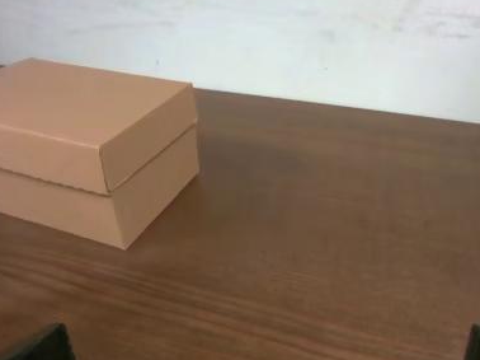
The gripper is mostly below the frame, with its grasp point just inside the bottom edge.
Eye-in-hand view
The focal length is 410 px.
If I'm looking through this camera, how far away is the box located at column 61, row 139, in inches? 11.6 inches
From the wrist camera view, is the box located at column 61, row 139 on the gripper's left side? Yes
